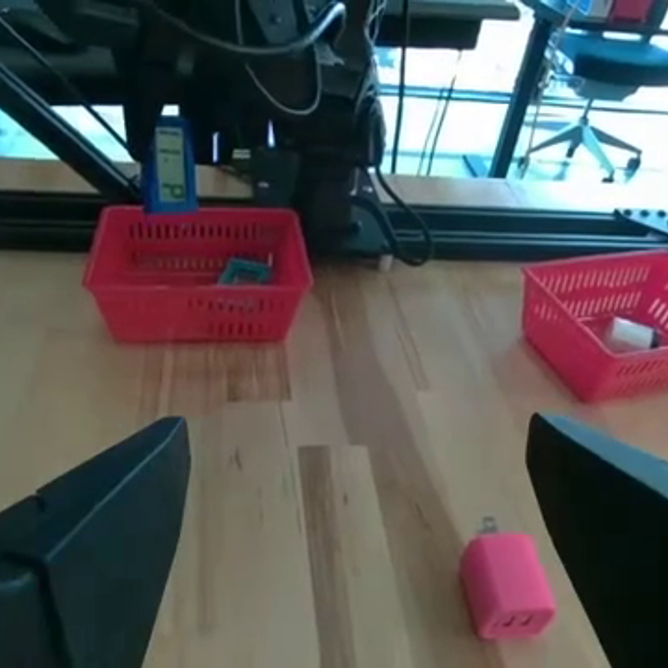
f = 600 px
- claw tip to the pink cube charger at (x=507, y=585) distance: 21.5 cm
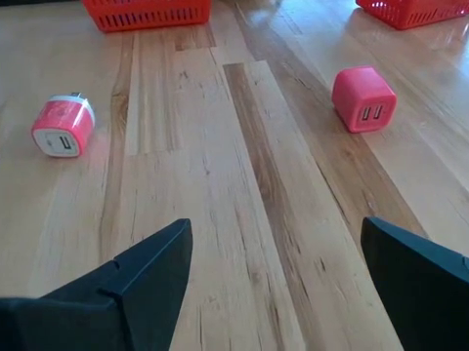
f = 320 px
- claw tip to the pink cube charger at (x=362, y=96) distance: 14.8 cm
